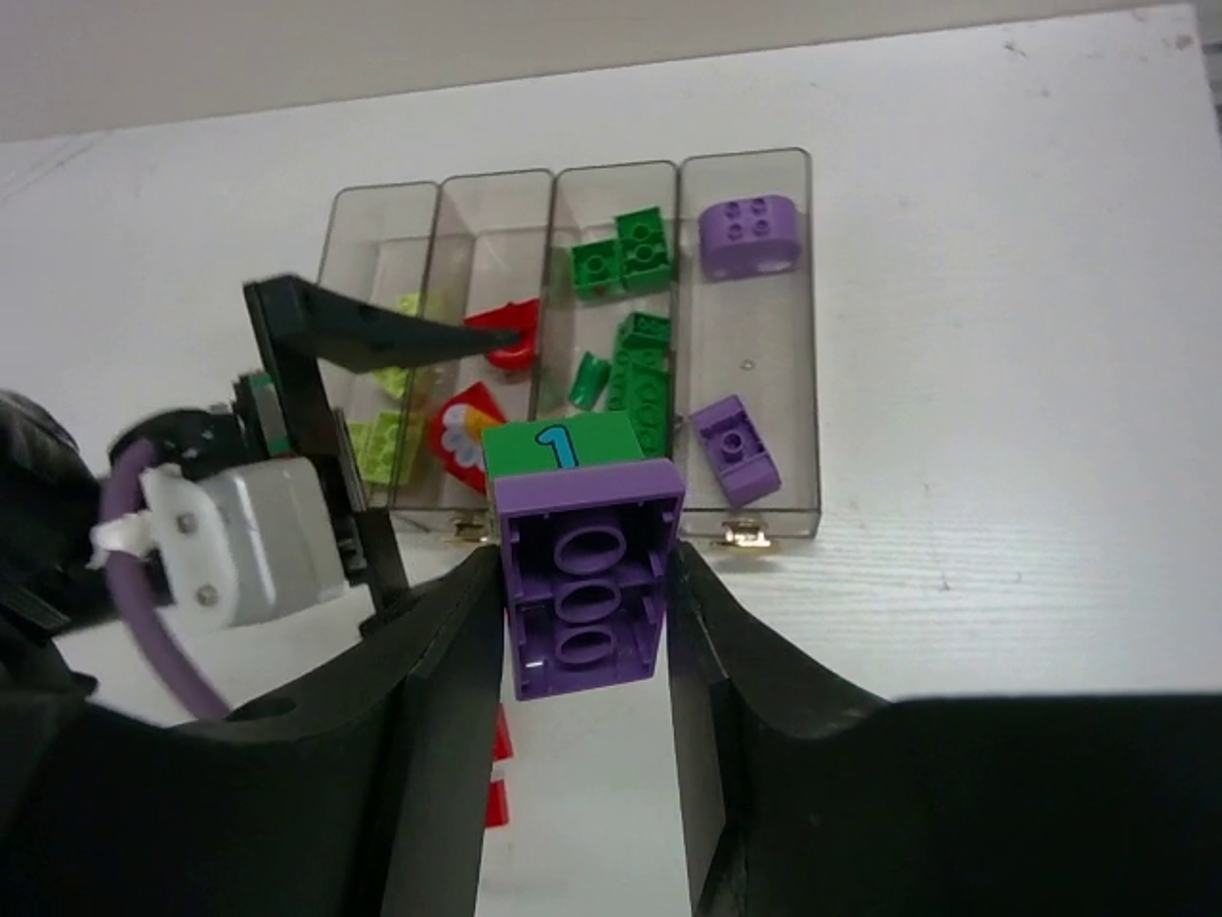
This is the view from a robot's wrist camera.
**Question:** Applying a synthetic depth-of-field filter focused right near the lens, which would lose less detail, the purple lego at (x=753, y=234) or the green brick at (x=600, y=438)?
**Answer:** The green brick

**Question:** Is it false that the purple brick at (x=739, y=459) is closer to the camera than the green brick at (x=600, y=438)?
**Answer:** Yes

